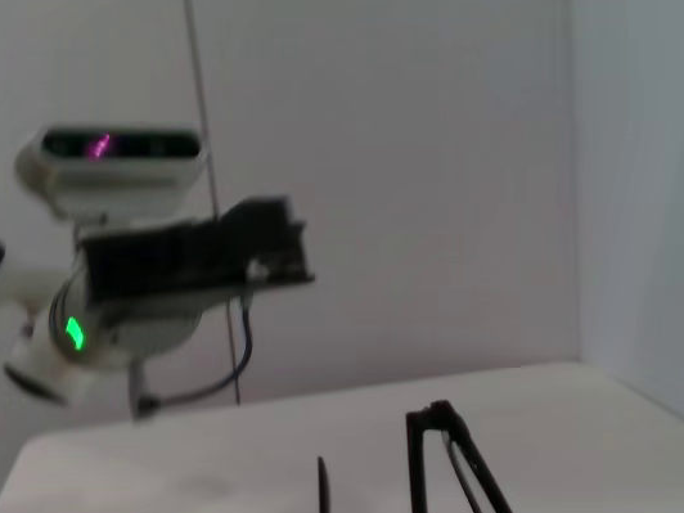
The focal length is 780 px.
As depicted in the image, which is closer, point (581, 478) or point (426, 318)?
point (581, 478)

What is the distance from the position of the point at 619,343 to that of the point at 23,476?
57.8cm

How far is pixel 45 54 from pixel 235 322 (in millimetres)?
342

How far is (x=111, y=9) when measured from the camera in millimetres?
810

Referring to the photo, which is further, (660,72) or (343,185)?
(343,185)

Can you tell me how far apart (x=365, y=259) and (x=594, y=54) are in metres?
0.316

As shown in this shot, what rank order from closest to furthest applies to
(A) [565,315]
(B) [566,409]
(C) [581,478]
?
(C) [581,478] → (B) [566,409] → (A) [565,315]

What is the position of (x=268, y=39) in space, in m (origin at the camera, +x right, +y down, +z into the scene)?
(-0.077, -0.226, 0.820)

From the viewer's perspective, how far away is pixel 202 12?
0.816 m

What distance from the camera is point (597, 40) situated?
2.518 ft

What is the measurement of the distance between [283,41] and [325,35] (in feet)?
0.147

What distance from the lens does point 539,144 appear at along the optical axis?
0.836 m

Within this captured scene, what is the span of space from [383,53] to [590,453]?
0.446 meters

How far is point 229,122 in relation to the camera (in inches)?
33.03

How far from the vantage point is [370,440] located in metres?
0.698

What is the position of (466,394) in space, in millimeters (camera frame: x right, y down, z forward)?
(128, 142, 797)

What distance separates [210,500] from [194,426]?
157 mm

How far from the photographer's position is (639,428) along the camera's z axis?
0.701 meters

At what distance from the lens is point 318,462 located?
659 millimetres

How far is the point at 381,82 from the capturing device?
0.826 m

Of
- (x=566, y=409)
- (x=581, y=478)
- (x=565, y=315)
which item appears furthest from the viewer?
(x=565, y=315)

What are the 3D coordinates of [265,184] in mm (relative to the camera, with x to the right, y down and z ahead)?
(-83, -78, 852)
